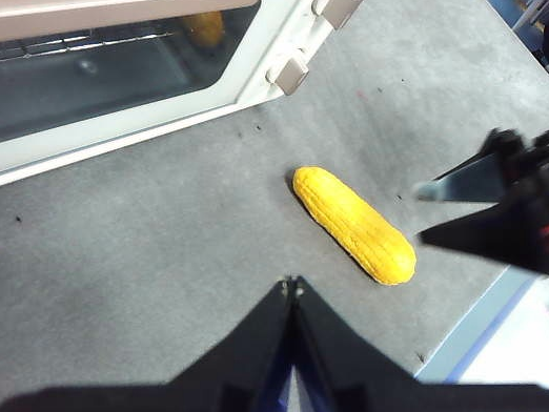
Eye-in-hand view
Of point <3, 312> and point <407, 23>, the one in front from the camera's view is point <3, 312>.
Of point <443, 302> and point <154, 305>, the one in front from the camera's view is point <154, 305>.
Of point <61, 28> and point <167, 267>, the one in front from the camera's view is point <61, 28>.
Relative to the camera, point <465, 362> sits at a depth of 430 millimeters.
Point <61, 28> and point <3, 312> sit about 192 millimeters from each other.
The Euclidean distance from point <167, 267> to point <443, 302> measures 263 millimeters.
